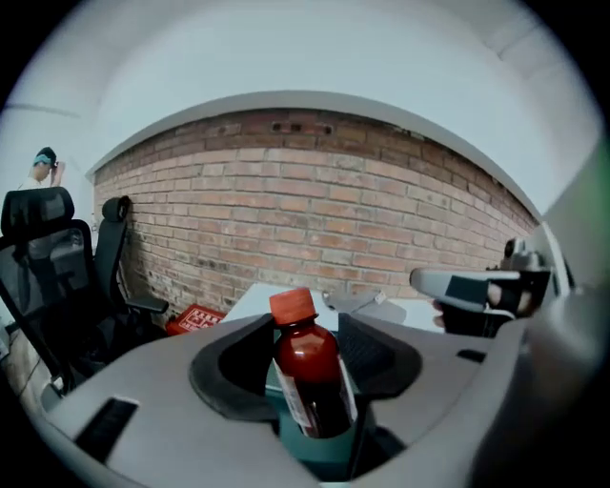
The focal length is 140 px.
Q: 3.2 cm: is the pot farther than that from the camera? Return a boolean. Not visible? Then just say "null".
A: null
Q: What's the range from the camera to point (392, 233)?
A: 50.4 cm
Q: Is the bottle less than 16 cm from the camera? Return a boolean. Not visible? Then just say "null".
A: true
